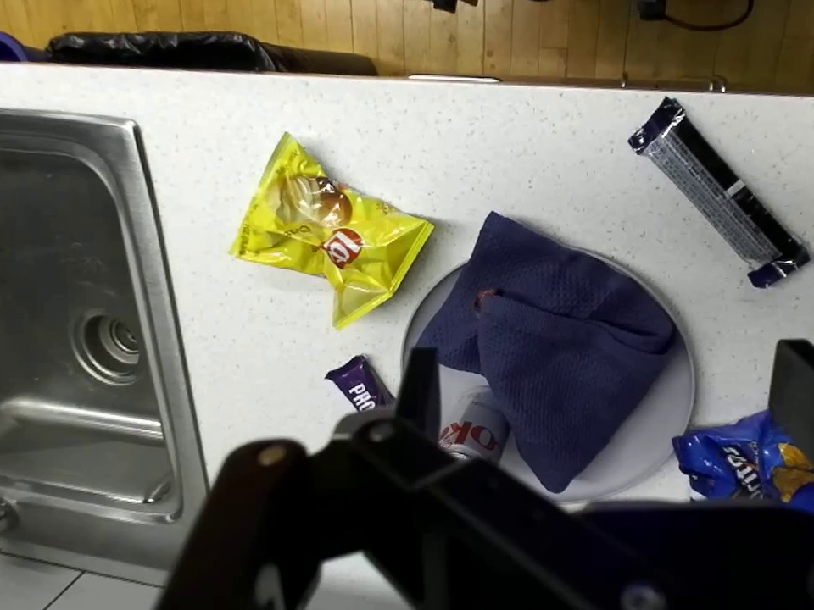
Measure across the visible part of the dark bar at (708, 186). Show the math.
Physical span ≈ 16.1 cm
Endpoints: (649, 118), (785, 276)
Span in pixels = √((785 - 649)² + (276 - 118)²) = 208 px
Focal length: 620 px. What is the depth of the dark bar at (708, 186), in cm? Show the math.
Distance = focal length · physical span / span in pixels = 620 · 16.1 / 208 = 48.0 cm
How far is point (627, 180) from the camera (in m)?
0.491
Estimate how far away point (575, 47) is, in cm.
128.5
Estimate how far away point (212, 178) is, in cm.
56.4
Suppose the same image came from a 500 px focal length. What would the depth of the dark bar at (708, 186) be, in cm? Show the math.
Distance = focal length · physical span / span in pixels = 500 · 16.1 / 208 = 38.7 cm
